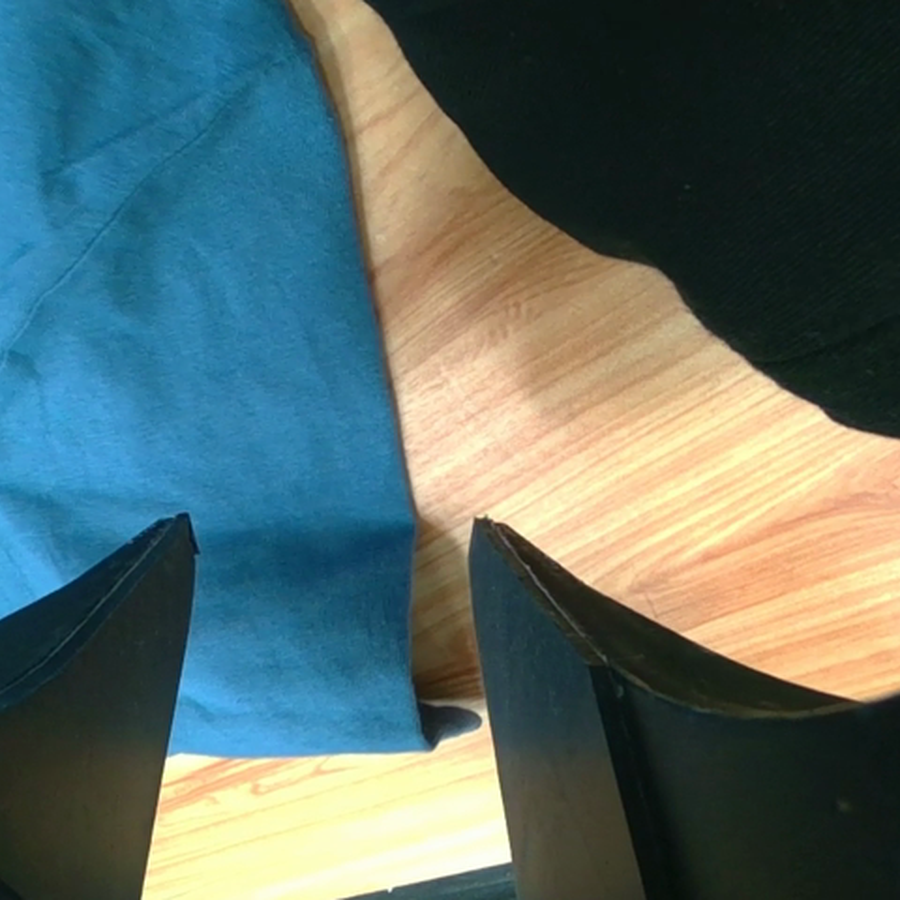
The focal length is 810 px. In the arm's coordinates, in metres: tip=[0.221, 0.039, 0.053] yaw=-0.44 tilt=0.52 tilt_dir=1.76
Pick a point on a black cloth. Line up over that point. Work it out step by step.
Black cloth: at (859, 160)
Spot straight below the gripper: (389, 439)
Offset right in the image ≈ 0.069 m
Offset up in the image ≈ 0.070 m
Image right, in the arm's axes = (cos(yaw), sin(yaw)) = (cos(-0.44), sin(-0.44)) = (0.905, -0.426)
Image up, in the arm's axes = (-sin(yaw), cos(yaw)) = (0.426, 0.905)
Move = offset right · image right + offset up · image up = 0.069 · (0.905, -0.426) + 0.070 · (0.426, 0.905) = (0.092, 0.034) m
Target = tip + move = (0.221, 0.039) + (0.092, 0.034) = (0.313, 0.073) m
Length of the move = √(0.092² + 0.034²) = 0.098 m
Lined up before moving (within 0.02 m)? 0.098 ≥ 0.02, so no
